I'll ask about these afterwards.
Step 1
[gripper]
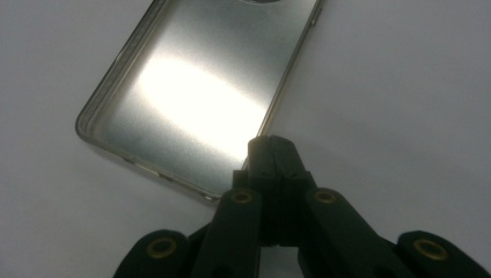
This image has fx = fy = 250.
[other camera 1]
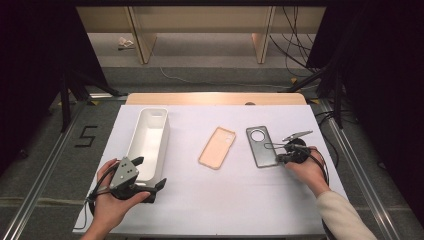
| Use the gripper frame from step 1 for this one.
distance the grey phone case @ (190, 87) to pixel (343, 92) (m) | 0.075 |
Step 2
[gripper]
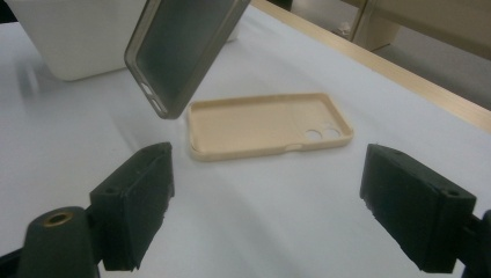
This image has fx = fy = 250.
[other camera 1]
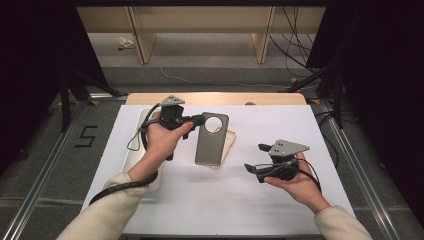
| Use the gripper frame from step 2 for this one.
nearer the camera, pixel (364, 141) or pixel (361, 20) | pixel (364, 141) |
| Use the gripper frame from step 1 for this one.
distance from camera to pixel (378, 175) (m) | 0.110 |
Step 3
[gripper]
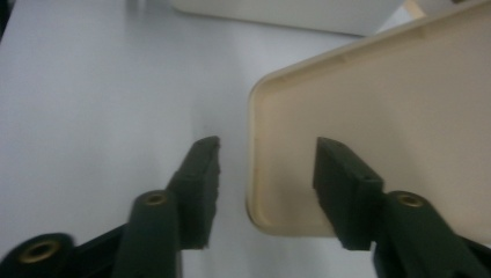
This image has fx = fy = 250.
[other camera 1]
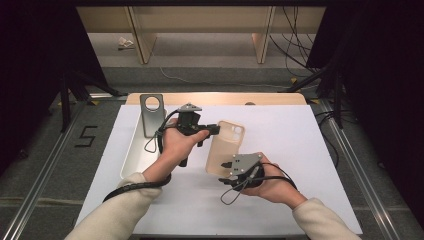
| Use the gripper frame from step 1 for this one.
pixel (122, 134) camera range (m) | 0.120 |
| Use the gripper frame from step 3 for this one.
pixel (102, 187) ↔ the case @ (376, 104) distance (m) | 0.162 |
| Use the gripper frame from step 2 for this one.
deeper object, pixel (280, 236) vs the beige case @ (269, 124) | beige case @ (269, 124) |
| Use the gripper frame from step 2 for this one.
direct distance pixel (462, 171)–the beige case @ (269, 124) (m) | 0.194 |
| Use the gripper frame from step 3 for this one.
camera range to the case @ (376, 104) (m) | 0.113 |
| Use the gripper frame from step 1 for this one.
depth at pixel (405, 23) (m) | 0.132 |
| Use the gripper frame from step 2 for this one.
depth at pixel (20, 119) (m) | 0.255 |
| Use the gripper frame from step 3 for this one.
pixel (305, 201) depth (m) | 0.117 |
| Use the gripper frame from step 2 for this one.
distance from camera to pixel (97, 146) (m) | 0.239 |
